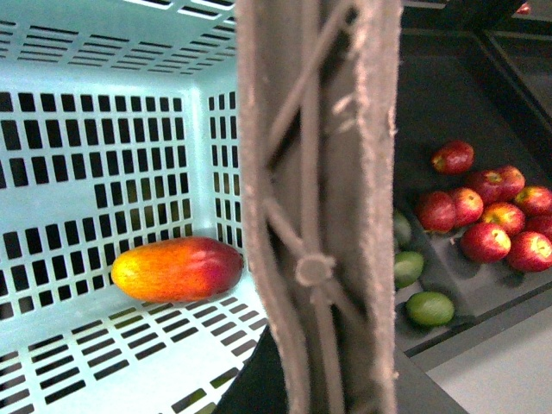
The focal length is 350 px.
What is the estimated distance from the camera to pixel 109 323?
28.1 cm

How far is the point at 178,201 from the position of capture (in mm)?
331

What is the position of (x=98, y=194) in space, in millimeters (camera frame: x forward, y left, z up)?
(288, 149, 15)

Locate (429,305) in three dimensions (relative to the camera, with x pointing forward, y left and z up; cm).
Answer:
(55.0, -24.7, -15.1)

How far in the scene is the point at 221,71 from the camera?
278mm

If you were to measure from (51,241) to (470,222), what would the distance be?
68.0 centimetres

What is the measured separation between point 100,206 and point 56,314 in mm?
94

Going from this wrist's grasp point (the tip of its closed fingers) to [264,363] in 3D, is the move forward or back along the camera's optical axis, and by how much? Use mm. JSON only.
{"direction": "back", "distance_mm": 40}

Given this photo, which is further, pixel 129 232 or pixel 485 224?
pixel 485 224

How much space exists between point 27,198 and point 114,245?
75mm

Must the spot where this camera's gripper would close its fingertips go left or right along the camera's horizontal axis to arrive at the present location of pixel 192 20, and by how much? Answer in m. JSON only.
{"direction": "left", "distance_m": 0.058}

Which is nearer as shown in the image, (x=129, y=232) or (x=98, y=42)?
(x=98, y=42)

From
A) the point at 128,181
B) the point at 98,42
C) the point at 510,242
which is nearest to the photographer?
the point at 98,42

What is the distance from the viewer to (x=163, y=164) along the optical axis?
0.317m

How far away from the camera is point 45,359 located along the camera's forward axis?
0.249 meters

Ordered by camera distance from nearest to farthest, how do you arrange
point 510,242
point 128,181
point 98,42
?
point 98,42
point 128,181
point 510,242

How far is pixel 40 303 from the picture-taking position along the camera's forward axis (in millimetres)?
275

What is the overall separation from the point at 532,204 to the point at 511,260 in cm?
15.4

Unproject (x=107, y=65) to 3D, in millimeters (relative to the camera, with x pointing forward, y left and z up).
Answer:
(253, 125, 109)

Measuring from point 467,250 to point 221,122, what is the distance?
55.4 cm

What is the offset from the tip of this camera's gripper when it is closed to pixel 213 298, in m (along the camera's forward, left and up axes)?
(0.202, 0.066, -0.058)

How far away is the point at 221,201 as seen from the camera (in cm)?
32.8

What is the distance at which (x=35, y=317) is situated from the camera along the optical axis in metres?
0.271

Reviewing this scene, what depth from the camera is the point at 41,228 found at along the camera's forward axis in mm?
266

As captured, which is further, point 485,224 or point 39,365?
point 485,224

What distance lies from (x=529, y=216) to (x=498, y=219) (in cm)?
13.7

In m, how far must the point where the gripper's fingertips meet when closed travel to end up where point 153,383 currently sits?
0.182
